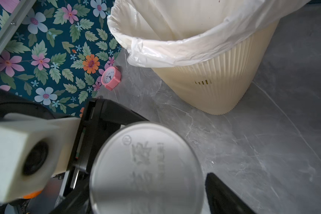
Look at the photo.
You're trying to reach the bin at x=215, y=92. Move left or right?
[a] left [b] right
[b]
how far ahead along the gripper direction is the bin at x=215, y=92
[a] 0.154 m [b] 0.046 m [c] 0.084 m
[a]
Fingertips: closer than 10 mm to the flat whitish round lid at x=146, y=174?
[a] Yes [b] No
[b]
